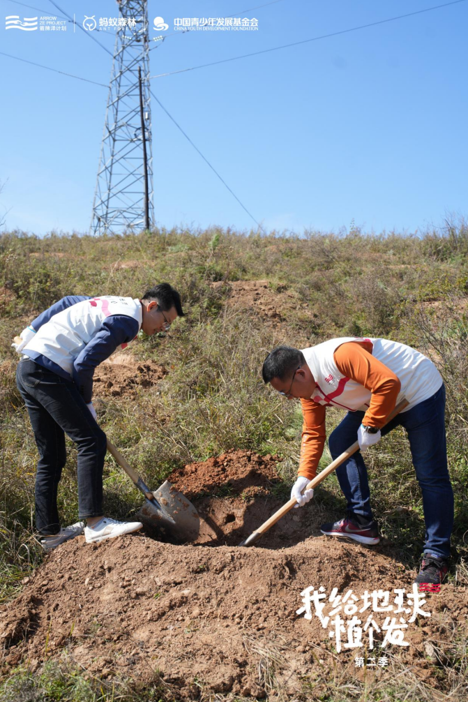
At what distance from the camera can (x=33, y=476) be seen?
400 centimetres

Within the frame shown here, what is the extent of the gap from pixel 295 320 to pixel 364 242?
146 inches

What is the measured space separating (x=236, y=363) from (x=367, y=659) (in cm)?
339

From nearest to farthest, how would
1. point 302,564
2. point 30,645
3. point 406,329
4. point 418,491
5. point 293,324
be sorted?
point 30,645 → point 302,564 → point 418,491 → point 406,329 → point 293,324

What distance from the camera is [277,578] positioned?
302cm

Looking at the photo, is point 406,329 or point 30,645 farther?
point 406,329

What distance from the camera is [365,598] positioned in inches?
115

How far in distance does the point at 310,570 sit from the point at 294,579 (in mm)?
121

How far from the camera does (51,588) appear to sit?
306 centimetres

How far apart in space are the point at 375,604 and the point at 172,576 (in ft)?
3.96

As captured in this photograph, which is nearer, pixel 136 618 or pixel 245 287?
pixel 136 618

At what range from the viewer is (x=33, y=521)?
12.0 ft

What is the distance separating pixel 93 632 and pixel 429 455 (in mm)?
2170

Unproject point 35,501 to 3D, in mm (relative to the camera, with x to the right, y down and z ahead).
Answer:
(-1358, 1031, 3428)

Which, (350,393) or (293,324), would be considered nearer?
(350,393)

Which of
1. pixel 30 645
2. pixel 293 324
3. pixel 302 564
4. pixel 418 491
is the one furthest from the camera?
pixel 293 324

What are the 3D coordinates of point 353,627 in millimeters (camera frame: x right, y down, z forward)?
(646, 1498, 2702)

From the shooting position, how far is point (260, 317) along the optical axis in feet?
22.7

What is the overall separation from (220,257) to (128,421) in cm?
414

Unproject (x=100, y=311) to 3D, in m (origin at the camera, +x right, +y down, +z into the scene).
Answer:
(-0.88, -0.26, 3.32)

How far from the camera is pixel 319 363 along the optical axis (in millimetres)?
3041

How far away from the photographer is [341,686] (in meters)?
2.36

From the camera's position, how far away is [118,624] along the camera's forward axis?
9.04ft
